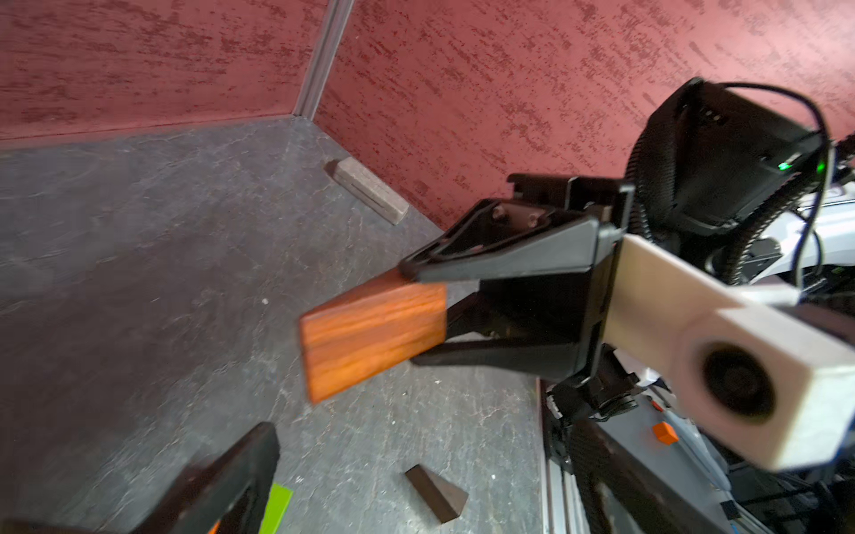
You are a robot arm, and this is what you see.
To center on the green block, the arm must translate left.
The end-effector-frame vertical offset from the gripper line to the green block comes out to sixteen centimetres down.
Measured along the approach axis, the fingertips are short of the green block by seven centimetres.
